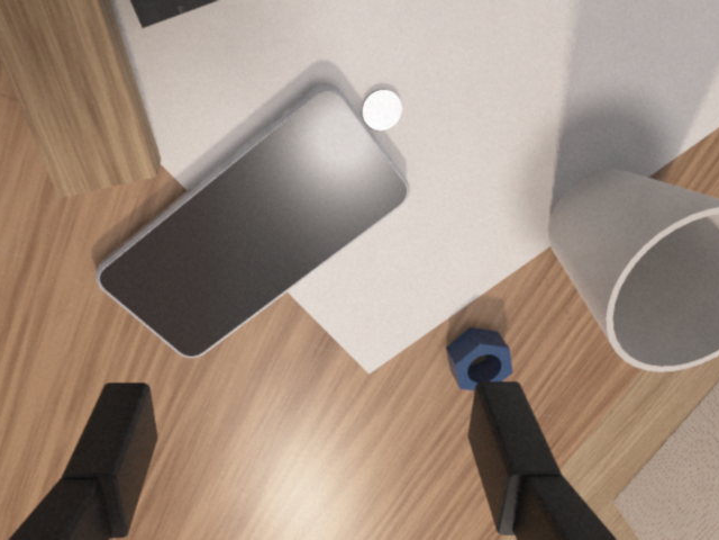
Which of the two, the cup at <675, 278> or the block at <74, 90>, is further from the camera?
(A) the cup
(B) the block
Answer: A
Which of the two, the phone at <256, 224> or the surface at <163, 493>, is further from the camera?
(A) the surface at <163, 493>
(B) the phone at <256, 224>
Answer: A
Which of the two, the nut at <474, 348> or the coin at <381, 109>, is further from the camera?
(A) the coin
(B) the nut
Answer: B
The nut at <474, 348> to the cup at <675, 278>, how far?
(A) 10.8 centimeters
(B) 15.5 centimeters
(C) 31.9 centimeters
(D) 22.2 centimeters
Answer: A
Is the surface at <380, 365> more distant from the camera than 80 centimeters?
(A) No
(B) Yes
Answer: A
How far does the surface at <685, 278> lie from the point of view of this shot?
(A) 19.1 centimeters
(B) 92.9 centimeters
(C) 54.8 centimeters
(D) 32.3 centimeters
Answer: D
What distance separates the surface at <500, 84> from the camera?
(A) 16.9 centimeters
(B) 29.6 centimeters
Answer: B
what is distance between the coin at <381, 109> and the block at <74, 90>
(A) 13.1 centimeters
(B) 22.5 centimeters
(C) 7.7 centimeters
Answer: A
